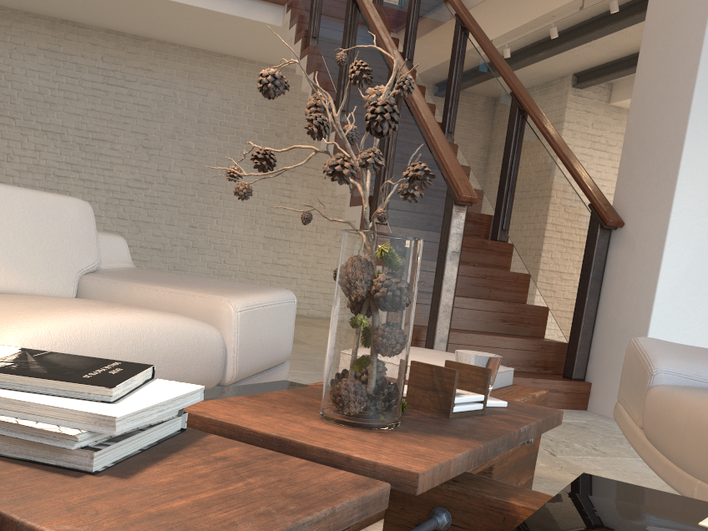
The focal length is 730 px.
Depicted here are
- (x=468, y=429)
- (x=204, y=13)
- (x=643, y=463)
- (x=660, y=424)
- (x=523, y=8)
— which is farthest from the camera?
(x=204, y=13)

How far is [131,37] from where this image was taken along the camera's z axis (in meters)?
8.41

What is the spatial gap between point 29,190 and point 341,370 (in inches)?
73.6

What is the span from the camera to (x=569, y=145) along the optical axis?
861 cm

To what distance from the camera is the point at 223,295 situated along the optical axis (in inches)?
91.1

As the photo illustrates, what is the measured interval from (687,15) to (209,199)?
19.4 ft

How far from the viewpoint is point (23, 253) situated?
2394 millimetres

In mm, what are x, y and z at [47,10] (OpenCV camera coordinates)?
(-3145, -2570, 7917)

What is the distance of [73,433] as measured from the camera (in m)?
0.66

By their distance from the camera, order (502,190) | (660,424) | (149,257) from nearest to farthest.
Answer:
(660,424), (502,190), (149,257)

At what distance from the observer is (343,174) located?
1.08 meters

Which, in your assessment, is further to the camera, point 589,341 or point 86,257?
point 589,341

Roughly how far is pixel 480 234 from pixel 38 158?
5258 mm

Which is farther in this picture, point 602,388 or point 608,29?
point 608,29

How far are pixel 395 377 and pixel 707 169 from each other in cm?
331

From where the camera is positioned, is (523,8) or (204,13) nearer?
(523,8)

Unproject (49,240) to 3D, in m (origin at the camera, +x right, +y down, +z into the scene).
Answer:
(-1.04, -0.08, 2.50)

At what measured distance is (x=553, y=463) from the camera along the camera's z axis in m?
2.63

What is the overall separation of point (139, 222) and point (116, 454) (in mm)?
8095

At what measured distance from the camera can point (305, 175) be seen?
915 cm

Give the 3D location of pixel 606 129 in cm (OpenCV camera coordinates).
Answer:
(287, -151, 877)

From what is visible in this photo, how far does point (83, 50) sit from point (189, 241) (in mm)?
2269

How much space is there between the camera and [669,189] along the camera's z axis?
3779 millimetres
